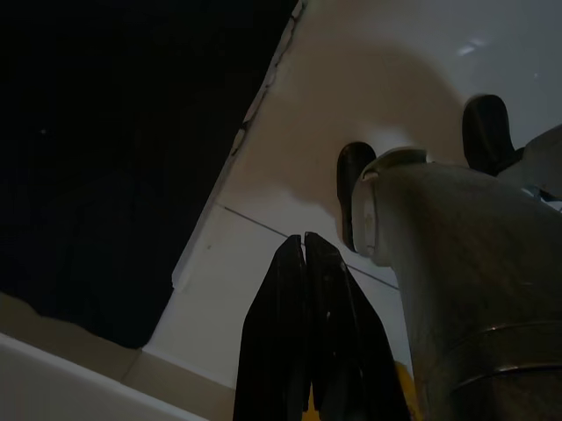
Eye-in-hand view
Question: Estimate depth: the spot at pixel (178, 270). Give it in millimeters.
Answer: 579 mm or so.

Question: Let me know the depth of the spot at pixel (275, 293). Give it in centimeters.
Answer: I'd estimate 7.8 cm.

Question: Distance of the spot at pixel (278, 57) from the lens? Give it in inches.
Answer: Around 21.2 in.

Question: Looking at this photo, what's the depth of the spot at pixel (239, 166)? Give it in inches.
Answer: The camera is 22.6 in from the spot at pixel (239, 166).

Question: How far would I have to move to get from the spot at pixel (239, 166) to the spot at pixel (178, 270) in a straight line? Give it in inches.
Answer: Somewhere around 7.8 in.

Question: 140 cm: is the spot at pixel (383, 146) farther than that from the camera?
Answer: no

